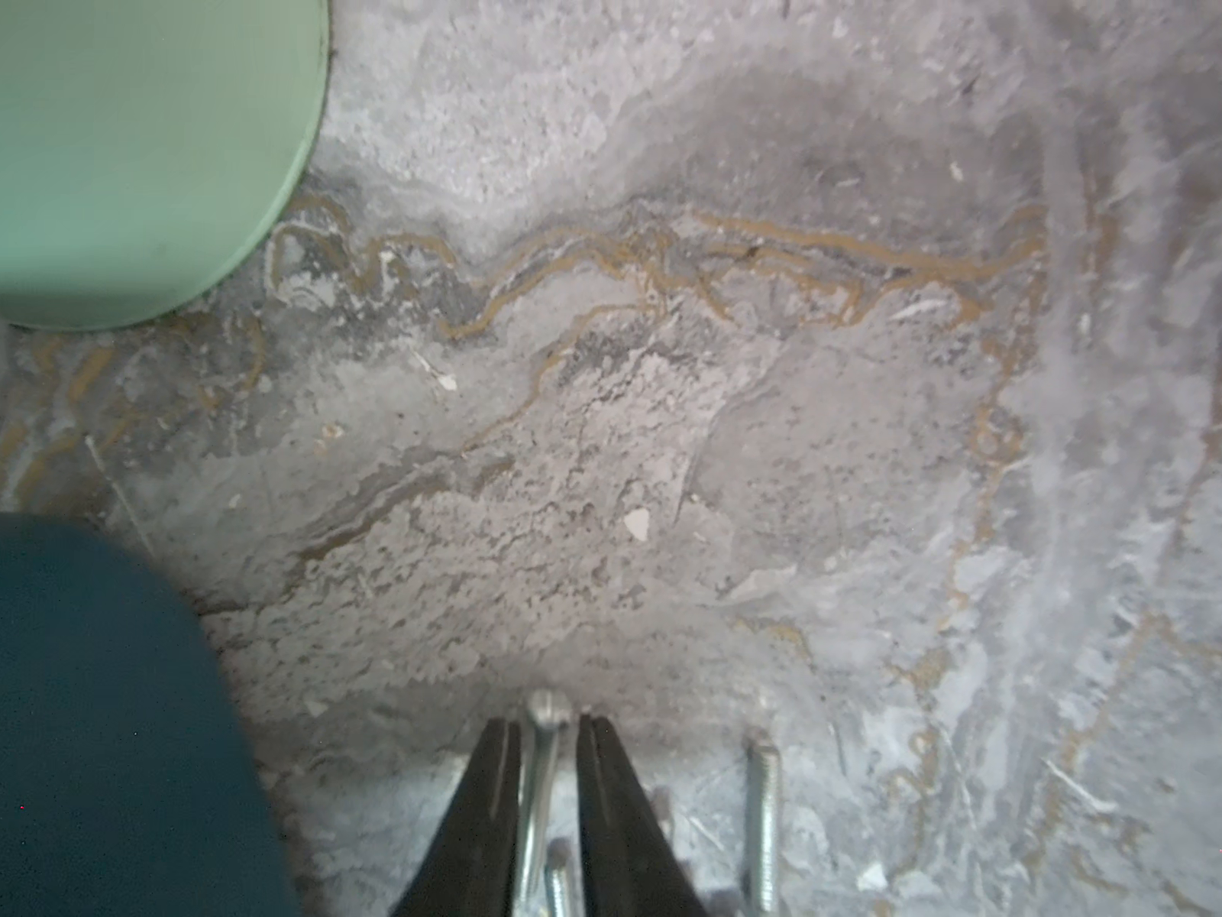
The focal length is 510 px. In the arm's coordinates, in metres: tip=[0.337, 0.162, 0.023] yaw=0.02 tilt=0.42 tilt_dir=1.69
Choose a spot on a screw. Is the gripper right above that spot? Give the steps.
Screw: at (763, 816)
Spot straight below the gripper: (560, 711)
Error right in the image ≈ 0.042 m
Error up in the image ≈ -0.019 m
Image right, in the arm's axes = (cos(yaw), sin(yaw)) = (cos(0.02), sin(0.02)) = (1.000, 0.020)
Image up, in the arm's axes = (-sin(yaw), cos(yaw)) = (-0.020, 1.000)
Move = error right * image right + error up * image up = 0.042 * (1.000, 0.020) + (-0.019) * (-0.020, 1.000) = (0.042, -0.018) m
Target = tip + move = (0.337, 0.162) + (0.042, -0.018) = (0.379, 0.144) m
Distance to move = sqrt(0.042^2 + (-0.018)^2) = 0.046 m
Lined up (within 0.02 m)? 0.046 >= 0.02, so no
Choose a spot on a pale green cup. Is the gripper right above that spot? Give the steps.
Pale green cup: at (81, 144)
Spot straight below the gripper: (560, 711)
Error right in the image ≈ -0.062 m
Error up in the image ≈ 0.089 m
Image right, in the arm's axes = (cos(yaw), sin(yaw)) = (cos(0.02), sin(0.02)) = (1.000, 0.020)
Image up, in the arm's axes = (-sin(yaw), cos(yaw)) = (-0.020, 1.000)
Move = error right * image right + error up * image up = -0.062 * (1.000, 0.020) + 0.089 * (-0.020, 1.000) = (-0.064, 0.088) m
Target = tip + move = (0.337, 0.162) + (-0.064, 0.088) = (0.273, 0.250) m
Distance to move = sqrt((-0.064)^2 + 0.088^2) = 0.109 m
Lined up (within 0.02 m)? 0.109 >= 0.02, so no
